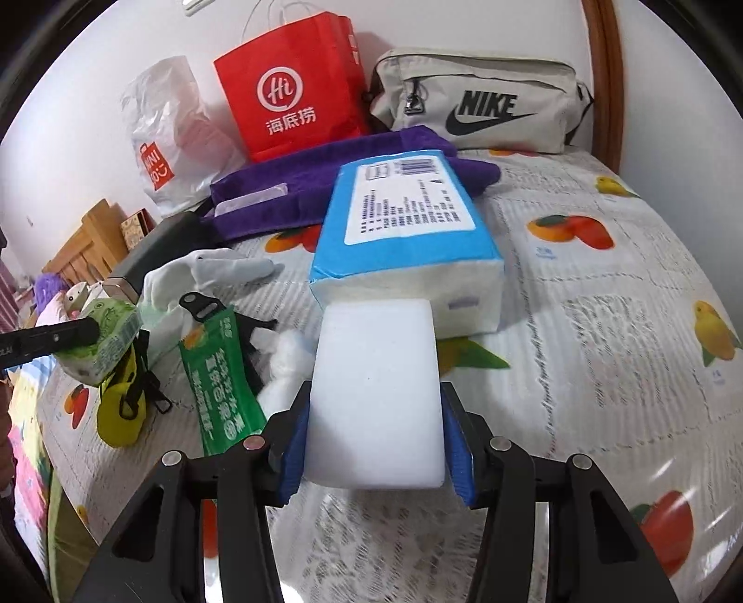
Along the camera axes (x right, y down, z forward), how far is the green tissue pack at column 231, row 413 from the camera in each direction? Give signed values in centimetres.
(-7.9, 5.3, 13.4)

